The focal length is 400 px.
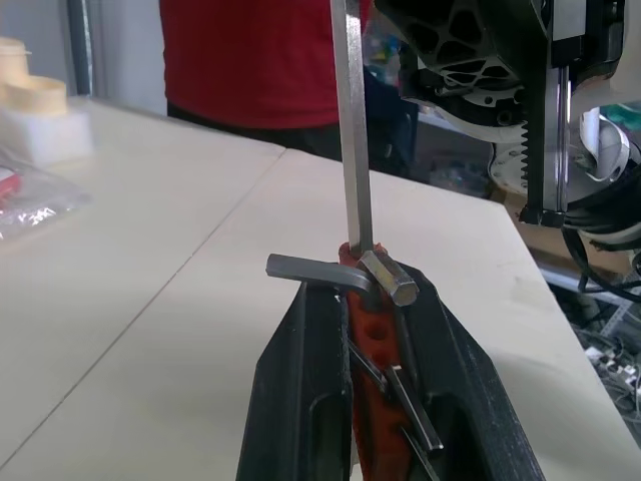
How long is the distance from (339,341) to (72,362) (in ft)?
0.81

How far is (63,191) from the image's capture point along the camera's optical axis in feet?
1.19

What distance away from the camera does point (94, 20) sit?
84.2 cm

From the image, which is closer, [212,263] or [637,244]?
[637,244]

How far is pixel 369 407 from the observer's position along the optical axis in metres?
0.07

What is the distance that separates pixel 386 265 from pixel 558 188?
5.0 centimetres

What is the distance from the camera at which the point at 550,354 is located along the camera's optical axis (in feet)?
1.17

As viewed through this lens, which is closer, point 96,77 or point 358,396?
point 358,396

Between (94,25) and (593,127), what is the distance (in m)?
0.99

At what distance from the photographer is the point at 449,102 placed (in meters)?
0.14

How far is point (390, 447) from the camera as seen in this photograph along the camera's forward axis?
2.41 inches

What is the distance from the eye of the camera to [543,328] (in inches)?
15.27

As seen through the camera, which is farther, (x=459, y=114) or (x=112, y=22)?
(x=112, y=22)

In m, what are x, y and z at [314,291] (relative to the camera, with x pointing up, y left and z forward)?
(-0.009, 0.001, 0.077)

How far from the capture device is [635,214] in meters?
0.23

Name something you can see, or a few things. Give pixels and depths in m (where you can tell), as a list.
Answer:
- loose hex key [353, 129]
- hex key holder [373, 332]: 0.076 m

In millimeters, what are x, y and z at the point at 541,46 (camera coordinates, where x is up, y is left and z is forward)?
(49, -55, 97)
